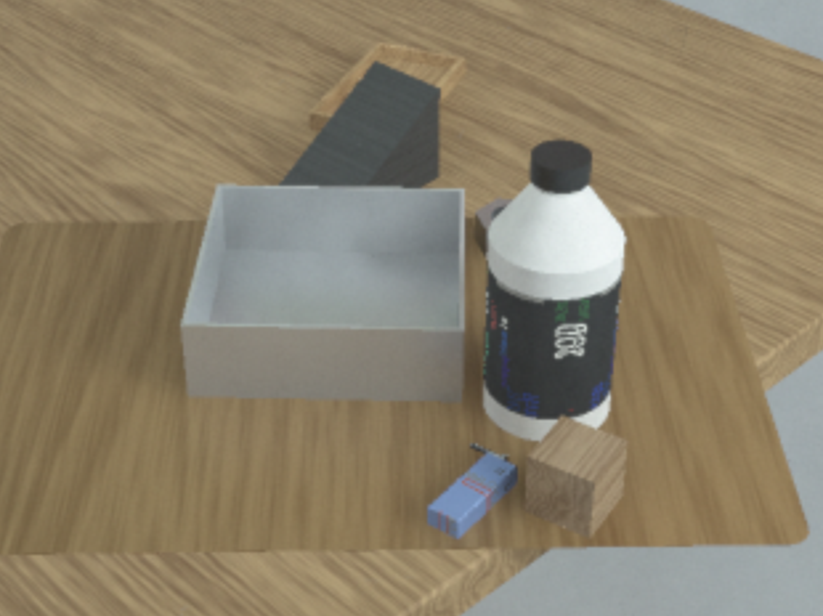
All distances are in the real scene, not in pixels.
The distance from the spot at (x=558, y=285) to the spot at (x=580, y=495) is 10.2 cm.
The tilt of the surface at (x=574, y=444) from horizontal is 0°.
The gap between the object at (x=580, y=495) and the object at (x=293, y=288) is 7.3 cm.
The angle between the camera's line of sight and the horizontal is 36°.
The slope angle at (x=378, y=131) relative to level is 31°.
